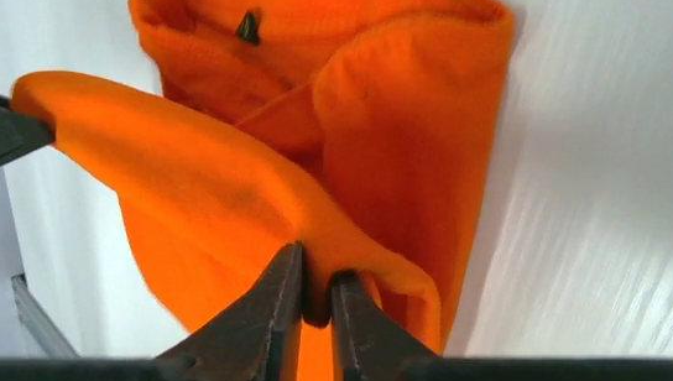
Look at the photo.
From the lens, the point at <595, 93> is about 0.156 m away.
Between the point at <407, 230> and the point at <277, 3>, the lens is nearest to the point at <407, 230>.
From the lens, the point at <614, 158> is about 0.157 m away.
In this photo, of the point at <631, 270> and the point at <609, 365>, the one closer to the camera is the point at <609, 365>.
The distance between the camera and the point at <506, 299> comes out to 0.194 m.
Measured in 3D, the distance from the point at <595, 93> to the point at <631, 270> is 0.054 m.
